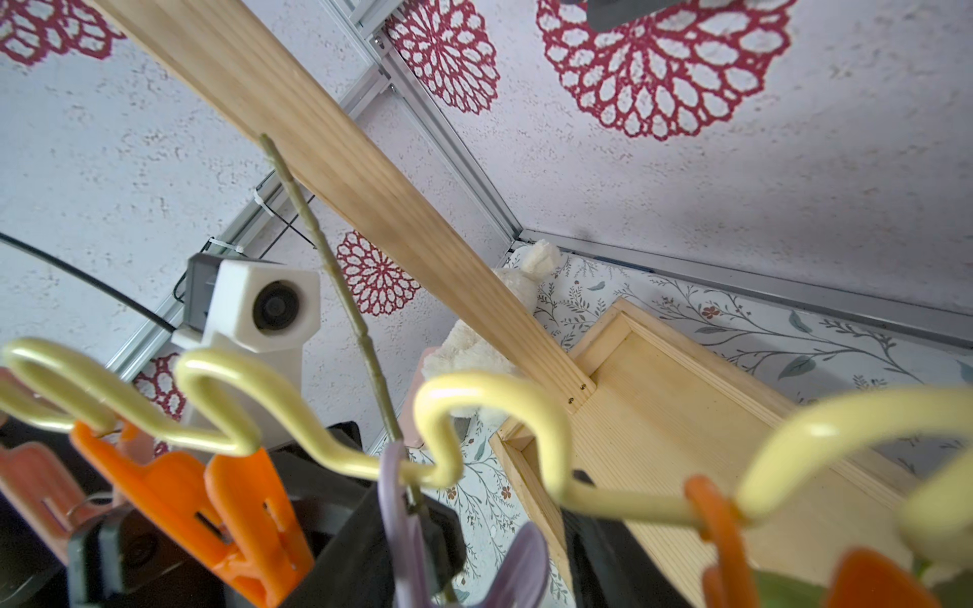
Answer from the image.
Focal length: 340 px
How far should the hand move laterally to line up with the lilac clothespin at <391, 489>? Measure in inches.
left 0.9
